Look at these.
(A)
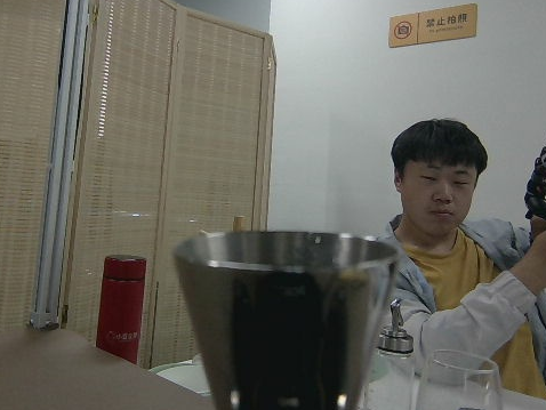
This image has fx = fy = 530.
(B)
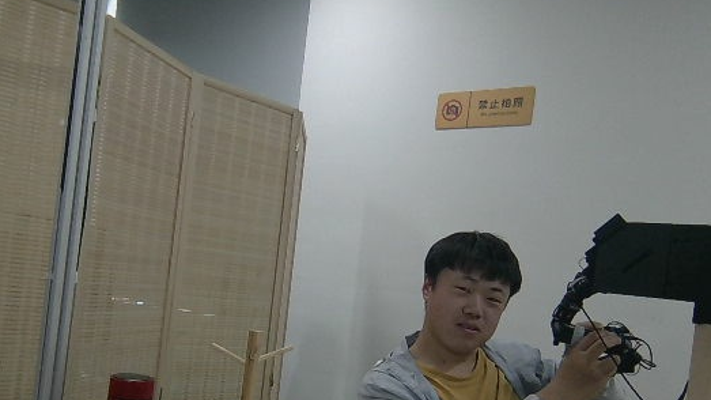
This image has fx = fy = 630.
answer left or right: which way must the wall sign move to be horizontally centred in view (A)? left
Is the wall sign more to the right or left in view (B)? right
